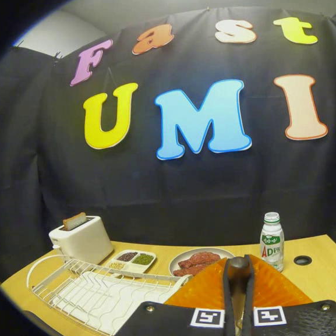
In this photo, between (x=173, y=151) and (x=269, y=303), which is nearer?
(x=269, y=303)

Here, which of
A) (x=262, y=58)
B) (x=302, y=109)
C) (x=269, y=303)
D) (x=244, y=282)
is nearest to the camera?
(x=269, y=303)

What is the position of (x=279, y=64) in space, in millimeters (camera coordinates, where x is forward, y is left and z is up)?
(522, -359, 462)

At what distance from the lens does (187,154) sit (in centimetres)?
65.0

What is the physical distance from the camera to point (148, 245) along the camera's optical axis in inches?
27.43

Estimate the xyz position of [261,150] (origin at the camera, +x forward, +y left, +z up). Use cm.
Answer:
(55.7, -29.5, 6.9)

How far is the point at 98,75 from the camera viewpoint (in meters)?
0.81

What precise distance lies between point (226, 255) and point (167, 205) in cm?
29.3

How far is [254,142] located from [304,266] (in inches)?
18.32

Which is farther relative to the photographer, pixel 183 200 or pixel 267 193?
pixel 183 200

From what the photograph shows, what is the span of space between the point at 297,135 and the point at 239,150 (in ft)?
0.68

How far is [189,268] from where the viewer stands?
46.3 cm

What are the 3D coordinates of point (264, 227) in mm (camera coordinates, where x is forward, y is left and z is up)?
(369, -210, -156)

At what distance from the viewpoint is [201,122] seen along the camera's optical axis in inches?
24.66

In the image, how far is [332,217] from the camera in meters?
0.47

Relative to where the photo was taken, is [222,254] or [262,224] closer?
[222,254]

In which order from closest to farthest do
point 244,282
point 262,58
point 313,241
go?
point 244,282 < point 313,241 < point 262,58

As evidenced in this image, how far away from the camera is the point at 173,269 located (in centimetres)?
47.0

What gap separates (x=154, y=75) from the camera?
0.69 metres

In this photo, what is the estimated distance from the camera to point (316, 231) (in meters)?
0.49

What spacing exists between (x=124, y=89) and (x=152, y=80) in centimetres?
13.3

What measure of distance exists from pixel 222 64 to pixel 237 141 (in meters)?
0.35

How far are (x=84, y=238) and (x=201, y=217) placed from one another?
42.5 cm
